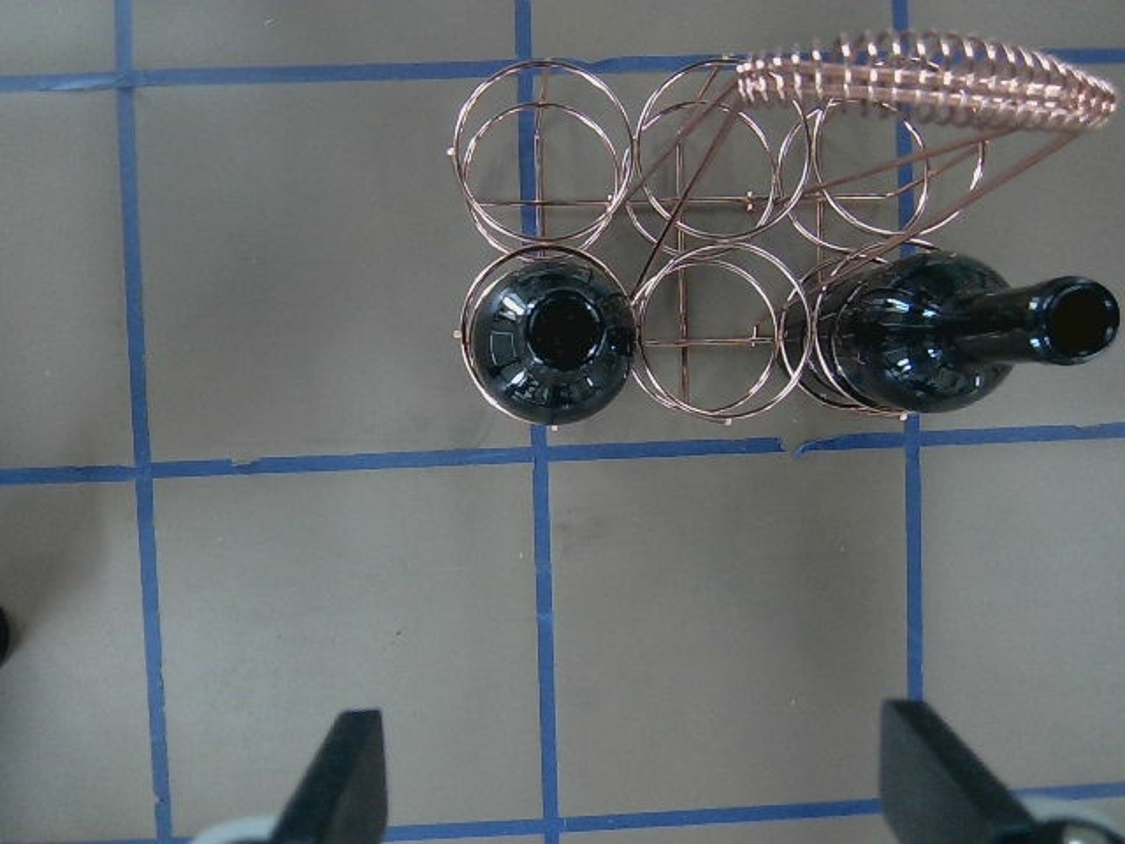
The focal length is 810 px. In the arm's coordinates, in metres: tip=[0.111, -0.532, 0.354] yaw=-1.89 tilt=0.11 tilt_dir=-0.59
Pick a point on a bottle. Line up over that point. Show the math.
Bottle: pixel (920, 333)
Spot straight below the gripper: (571, 521)
Error right in the image ≈ 0.143 m
Error up in the image ≈ 0.097 m
Image right, in the arm's axes = (cos(yaw), sin(yaw)) = (cos(-1.89), sin(-1.89)) = (-0.314, -0.949)
Image up, in the arm's axes = (-sin(yaw), cos(yaw)) = (0.949, -0.314)
Move = error right × image right + error up × image up = 0.143 × (-0.314, -0.949) + 0.097 × (0.949, -0.314) = (0.047, -0.166) m
Target = tip + move = (0.111, -0.532) + (0.047, -0.166) = (0.158, -0.698) m
Length of the move = √(0.047² + (-0.166)²) = 0.173 m
Lined up before the move (within 0.02 m)? 0.173 ≥ 0.02, so no
